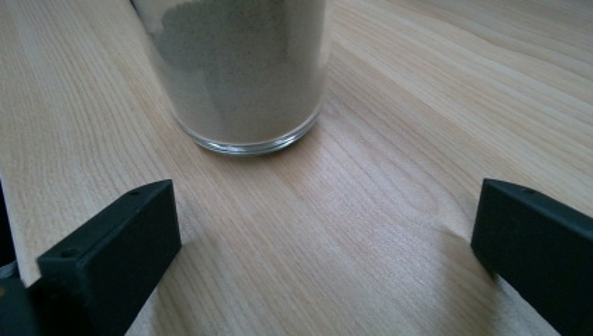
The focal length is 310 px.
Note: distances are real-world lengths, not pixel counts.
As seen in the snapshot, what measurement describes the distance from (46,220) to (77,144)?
24mm

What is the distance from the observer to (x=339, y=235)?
0.239 feet

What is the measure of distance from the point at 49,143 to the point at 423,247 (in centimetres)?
10.6

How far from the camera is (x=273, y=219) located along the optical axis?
0.075 m

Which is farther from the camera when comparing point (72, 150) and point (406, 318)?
point (72, 150)

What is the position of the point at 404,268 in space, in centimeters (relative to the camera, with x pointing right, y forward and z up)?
(2.5, 6.9, -2.3)

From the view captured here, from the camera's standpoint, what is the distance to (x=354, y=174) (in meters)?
0.084

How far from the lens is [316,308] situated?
0.063 meters

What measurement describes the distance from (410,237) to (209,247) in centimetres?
4.8

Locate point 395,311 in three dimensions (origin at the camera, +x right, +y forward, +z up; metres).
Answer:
(0.021, 0.063, -0.030)

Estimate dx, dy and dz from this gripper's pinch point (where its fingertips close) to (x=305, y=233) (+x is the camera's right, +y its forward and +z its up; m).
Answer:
(-0.007, -0.039, -0.009)

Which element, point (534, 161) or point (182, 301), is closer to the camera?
point (182, 301)

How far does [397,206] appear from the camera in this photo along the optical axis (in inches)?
3.08

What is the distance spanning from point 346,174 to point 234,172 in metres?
0.031

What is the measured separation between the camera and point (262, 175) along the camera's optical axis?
0.273 feet

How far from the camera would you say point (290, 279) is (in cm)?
6.7

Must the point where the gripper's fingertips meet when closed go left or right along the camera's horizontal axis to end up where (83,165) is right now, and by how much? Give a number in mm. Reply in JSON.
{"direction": "left", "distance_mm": 67}

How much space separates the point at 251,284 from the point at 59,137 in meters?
0.073

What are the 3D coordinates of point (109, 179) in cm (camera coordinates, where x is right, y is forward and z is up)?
(-5.0, 8.1, -0.3)

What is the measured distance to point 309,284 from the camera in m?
0.066

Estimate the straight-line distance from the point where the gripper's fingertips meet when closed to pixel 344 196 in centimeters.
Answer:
3.3

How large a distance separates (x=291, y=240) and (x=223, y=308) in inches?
0.82

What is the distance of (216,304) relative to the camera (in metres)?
0.063
